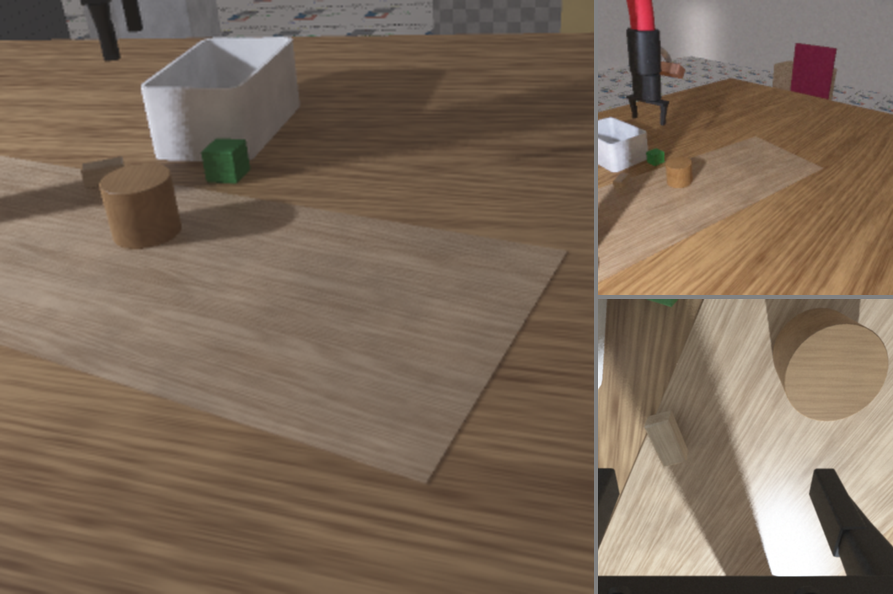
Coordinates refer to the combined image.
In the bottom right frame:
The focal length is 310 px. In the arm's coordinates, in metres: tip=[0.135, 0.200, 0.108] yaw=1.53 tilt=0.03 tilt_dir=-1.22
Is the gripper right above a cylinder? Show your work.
Cylinder: pixel (829, 364)
Where the gripper would land: (718, 360)
Offset right in the picture ≈ 0.060 m
Offset up in the picture ≈ 0.012 m
Picture right, in the arm's axes = (cos(yaw), sin(yaw)) = (cos(1.53), sin(1.53)) = (0.041, 0.999)
Picture up, in the arm's axes = (-sin(yaw), cos(yaw)) = (-0.999, 0.041)
Move = offset right * picture right + offset up * picture up = 0.060 * (0.041, 0.999) + 0.012 * (-0.999, 0.041) = (-0.010, 0.060) m
Target = tip + move = (0.135, 0.200) + (-0.010, 0.060) = (0.125, 0.260) m
Distance to move = sqrt((-0.010)^2 + 0.060^2) = 0.061 m
Lined up (within 0.02 m)? 0.061 >= 0.02, so no
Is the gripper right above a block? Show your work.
Block: pixel (666, 438)
Where the gripper would land: (718, 360)
Offset right in the picture ≈ -0.038 m
Offset up in the picture ≈ -0.053 m
Picture right, in the arm's axes = (cos(yaw), sin(yaw)) = (cos(1.53), sin(1.53)) = (0.041, 0.999)
Picture up, in the arm's axes = (-sin(yaw), cos(yaw)) = (-0.999, 0.041)
Move = offset right * picture right + offset up * picture up = -0.038 * (0.041, 0.999) + (-0.053) * (-0.999, 0.041) = (0.051, -0.040) m
Target = tip + move = (0.135, 0.200) + (0.051, -0.040) = (0.186, 0.160) m
Distance to move = sqrt(0.051^2 + (-0.040)^2) = 0.065 m
Lined up (within 0.02 m)? 0.065 >= 0.02, so no
